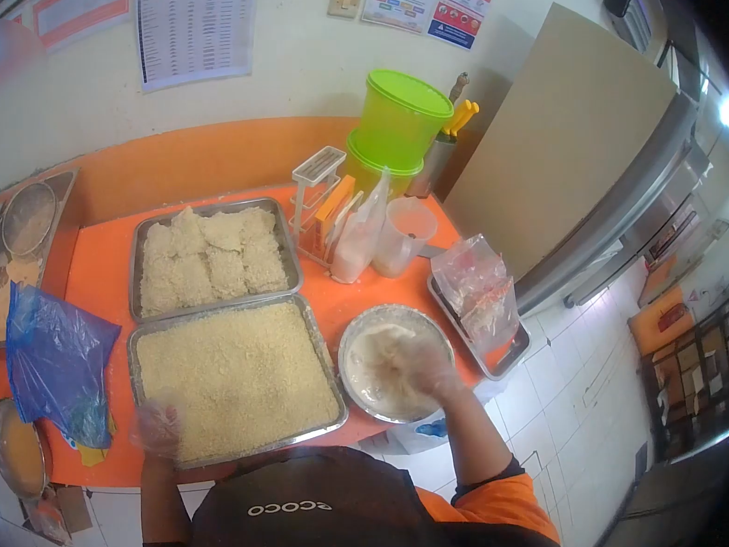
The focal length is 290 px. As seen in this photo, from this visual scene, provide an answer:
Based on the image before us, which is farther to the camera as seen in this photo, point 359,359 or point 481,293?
point 481,293

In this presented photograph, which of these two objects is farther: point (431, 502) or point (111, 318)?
point (111, 318)

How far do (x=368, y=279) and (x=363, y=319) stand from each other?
15.5 centimetres

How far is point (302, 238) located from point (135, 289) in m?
0.401

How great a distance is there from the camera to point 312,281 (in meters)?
0.632

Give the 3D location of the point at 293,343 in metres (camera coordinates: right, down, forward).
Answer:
(-0.130, 0.131, 0.509)

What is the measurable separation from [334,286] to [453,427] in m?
0.395

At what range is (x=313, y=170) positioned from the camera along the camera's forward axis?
1.748 ft

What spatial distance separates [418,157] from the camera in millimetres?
656

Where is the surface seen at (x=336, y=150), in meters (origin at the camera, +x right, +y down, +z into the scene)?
(-0.058, -0.273, 0.593)

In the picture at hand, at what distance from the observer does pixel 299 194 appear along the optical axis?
21.11 inches

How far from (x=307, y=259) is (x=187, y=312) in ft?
0.959

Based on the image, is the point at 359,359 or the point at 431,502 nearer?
the point at 431,502

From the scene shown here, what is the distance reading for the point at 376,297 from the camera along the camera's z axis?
0.675 m

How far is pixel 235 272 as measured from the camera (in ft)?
1.769

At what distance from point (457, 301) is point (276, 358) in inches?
15.29

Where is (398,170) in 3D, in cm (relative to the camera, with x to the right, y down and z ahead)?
(8.8, -25.4, 67.8)

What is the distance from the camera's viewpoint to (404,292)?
699 mm

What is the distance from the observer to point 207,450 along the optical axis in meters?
0.359

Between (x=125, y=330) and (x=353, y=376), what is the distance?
492 mm

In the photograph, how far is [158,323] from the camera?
0.444m
